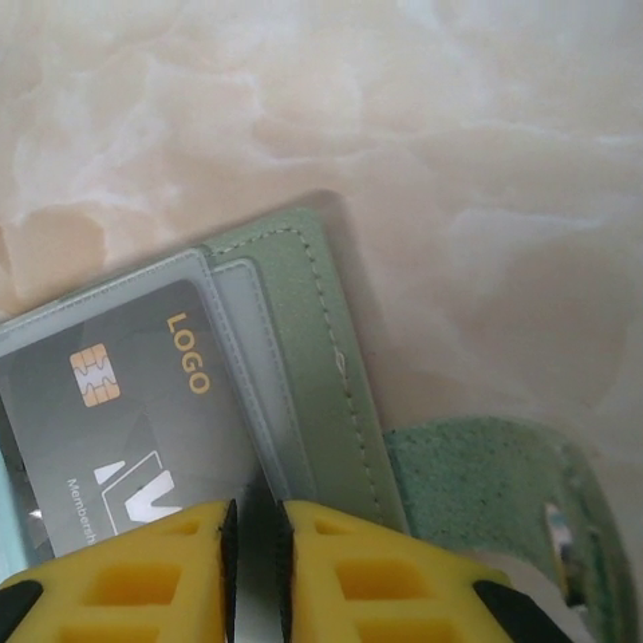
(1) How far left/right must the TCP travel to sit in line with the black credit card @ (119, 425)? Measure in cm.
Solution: 2.7 centimeters to the left
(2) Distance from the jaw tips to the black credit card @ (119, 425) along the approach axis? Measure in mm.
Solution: 16 millimeters
